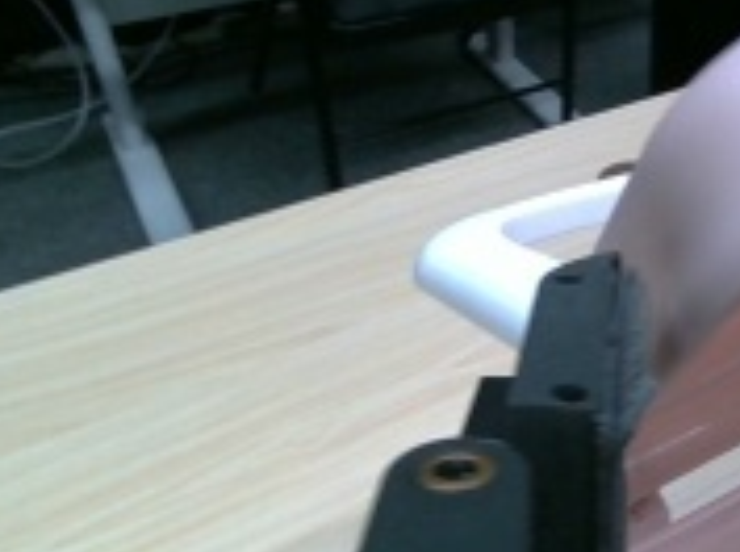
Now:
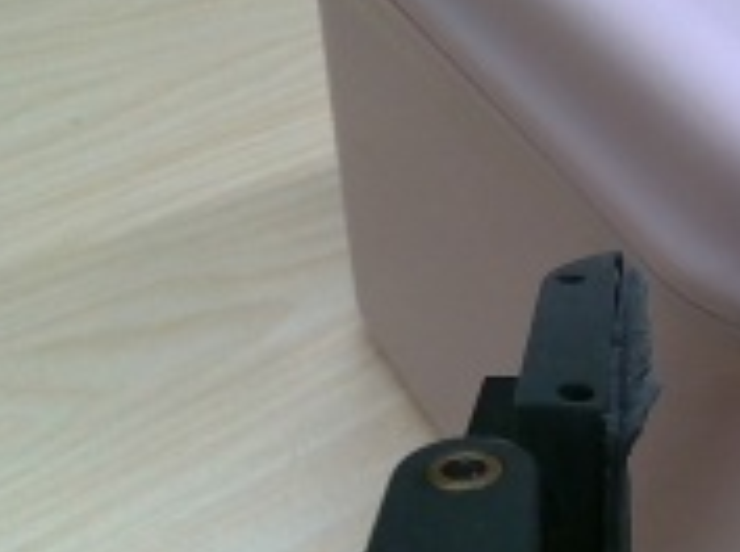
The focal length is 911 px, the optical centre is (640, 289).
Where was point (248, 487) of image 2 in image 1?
out of view
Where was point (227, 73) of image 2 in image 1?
hidden
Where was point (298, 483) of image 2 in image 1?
out of view
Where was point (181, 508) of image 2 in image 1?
out of view
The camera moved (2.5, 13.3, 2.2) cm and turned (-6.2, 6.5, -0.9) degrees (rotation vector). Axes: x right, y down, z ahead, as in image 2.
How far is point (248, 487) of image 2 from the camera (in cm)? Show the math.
Match in image 1: out of view, so can't triangulate
Depth by eye ≈ 22.9 cm
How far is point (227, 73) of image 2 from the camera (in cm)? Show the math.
Match in image 1: hidden, so can't triangulate
Depth by eye ≈ 34.7 cm
